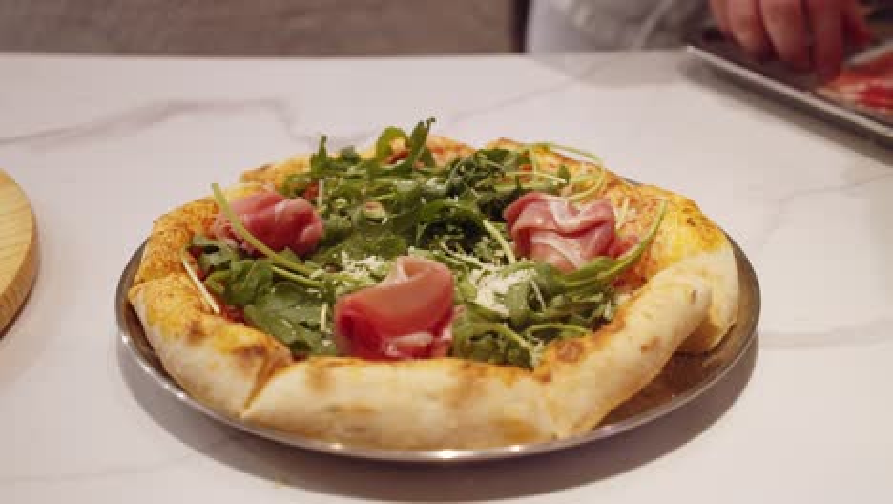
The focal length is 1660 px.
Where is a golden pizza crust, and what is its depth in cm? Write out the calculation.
Position in the image: (445, 384)
Edges: (159, 356), (731, 321)
Size in the image = sqrt((731 - 159)^2 + (356 - 321)^2) = 573 px
Physical size: about 25.3 cm
Distance from the camera = focal length * physical size / size in the image = 1660 * 25.3 / 573 = 73.3 cm
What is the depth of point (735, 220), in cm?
99.5
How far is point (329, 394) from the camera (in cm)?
71.6
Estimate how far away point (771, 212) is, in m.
1.00
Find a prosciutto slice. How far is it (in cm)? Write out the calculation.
Position in the image: (563, 230)
Edges: (506, 220), (632, 241)
Size in the image = sqrt((632 - 506)^2 + (241 - 220)^2) = 128 px
Physical size: about 6.3 cm
Distance from the camera = focal length * physical size / size in the image = 1660 * 6.3 / 128 = 81.7 cm
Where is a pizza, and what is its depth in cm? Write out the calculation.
Position in the image: (432, 293)
Edges: (134, 304), (735, 281)
Size in the image = sqrt((735 - 134)^2 + (304 - 281)^2) = 601 px
Physical size: about 28.6 cm
Distance from the camera = focal length * physical size / size in the image = 1660 * 28.6 / 601 = 79.0 cm
